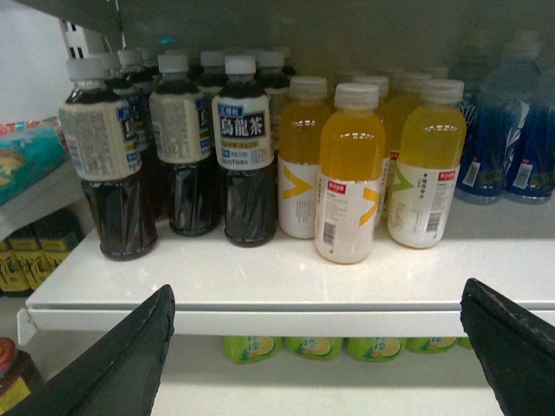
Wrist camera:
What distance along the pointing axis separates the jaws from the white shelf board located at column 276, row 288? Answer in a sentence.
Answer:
The approach-axis offset between the TCP and the white shelf board located at column 276, row 288 is 197 millimeters.
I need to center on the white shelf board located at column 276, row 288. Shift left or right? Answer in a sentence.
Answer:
Aligning the TCP with the white shelf board located at column 276, row 288 requires a shift to the left.
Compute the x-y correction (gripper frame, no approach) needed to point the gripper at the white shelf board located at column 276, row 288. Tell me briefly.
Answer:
Move 20 millimeters left and 176 millimeters down.
